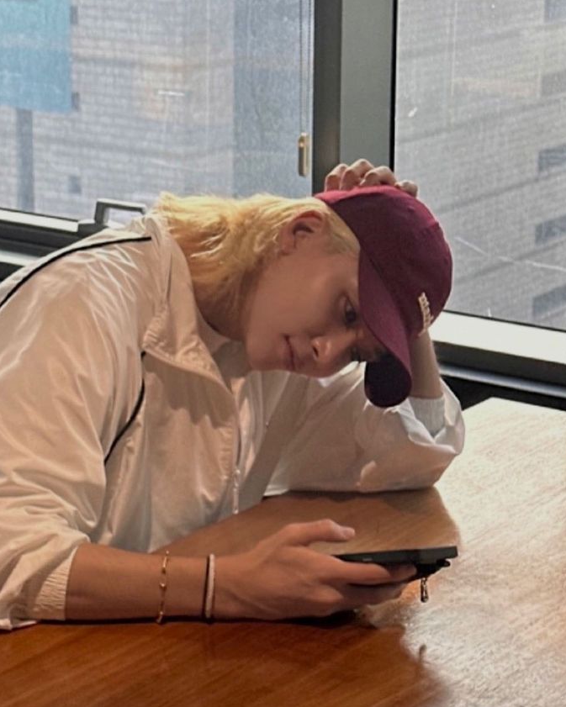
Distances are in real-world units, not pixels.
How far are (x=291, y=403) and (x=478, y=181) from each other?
93 centimetres

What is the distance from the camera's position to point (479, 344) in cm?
270

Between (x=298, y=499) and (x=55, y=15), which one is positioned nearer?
(x=298, y=499)

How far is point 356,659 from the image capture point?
136 cm

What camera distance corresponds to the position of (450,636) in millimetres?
1409

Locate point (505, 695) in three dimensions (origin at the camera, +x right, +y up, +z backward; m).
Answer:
(0.20, -0.30, -1.28)

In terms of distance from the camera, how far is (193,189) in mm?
3050

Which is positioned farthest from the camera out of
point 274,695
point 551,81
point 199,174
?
point 199,174

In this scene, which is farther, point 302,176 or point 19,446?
point 302,176

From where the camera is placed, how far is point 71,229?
3249 millimetres

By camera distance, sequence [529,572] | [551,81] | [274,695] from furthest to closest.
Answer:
[551,81], [529,572], [274,695]

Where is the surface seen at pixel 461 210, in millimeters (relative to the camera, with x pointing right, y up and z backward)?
(337, 270, -2728)

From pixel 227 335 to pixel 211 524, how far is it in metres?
0.22

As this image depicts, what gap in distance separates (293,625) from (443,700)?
0.20m

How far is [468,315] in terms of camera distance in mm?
2780

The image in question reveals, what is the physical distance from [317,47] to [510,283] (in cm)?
57

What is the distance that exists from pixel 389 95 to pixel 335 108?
111 mm

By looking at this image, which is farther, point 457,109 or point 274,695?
point 457,109

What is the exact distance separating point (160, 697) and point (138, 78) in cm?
202

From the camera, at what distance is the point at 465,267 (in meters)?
2.74

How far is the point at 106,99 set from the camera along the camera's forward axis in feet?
10.3

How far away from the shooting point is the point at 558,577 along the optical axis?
1.56m

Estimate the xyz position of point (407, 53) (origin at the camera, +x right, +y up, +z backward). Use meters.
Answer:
(0.24, 0.57, -2.72)
